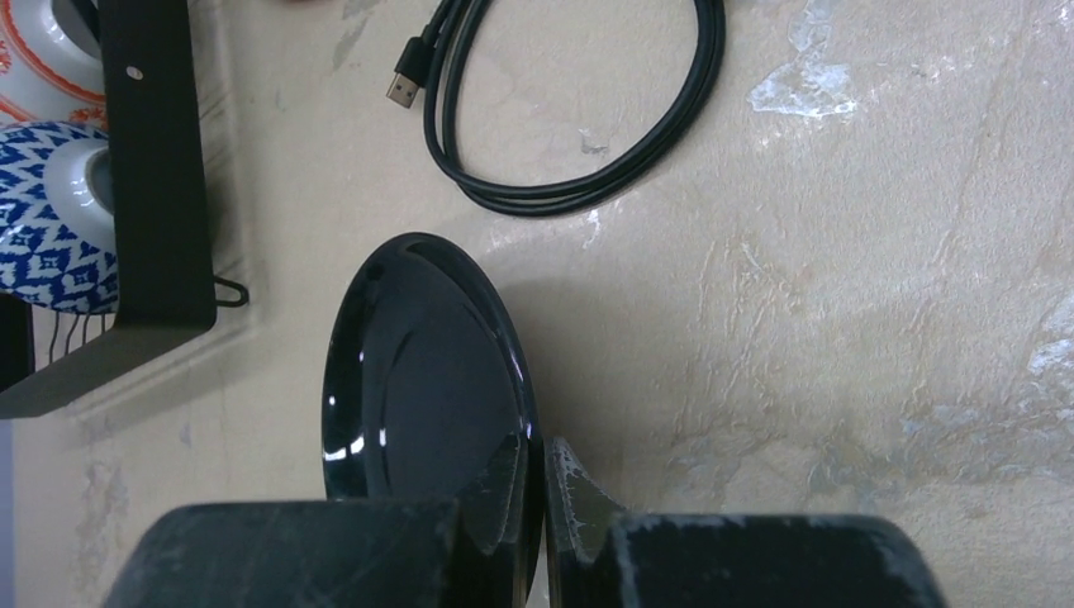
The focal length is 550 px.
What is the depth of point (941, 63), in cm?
16.1
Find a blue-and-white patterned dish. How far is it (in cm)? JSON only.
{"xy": [57, 228], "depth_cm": 28.0}
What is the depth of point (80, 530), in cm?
45.4
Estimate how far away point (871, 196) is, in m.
0.169
